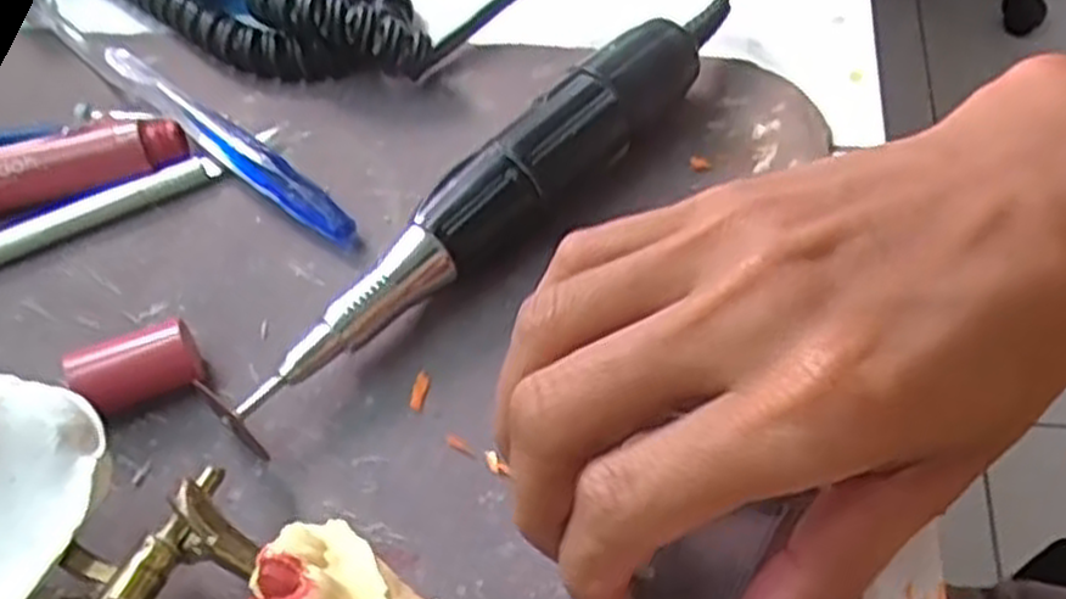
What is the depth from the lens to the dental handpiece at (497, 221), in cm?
26.4
